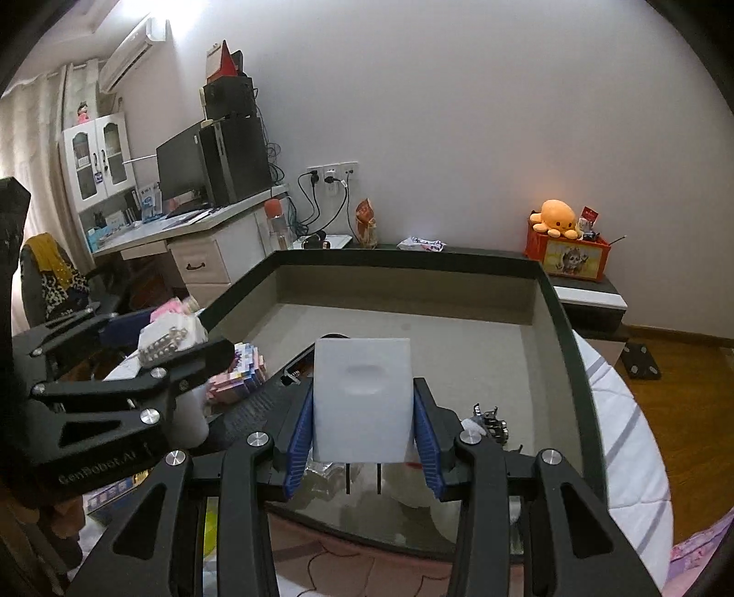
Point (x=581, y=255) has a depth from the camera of seven hundred eighty millimetres.
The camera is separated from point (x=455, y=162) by nine hundred fifty-five millimetres.
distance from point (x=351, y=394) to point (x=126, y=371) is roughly three hundred nine millimetres
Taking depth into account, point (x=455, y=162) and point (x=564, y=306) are six hundred seventy-eight millimetres apart.
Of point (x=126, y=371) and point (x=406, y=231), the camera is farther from point (x=406, y=231).
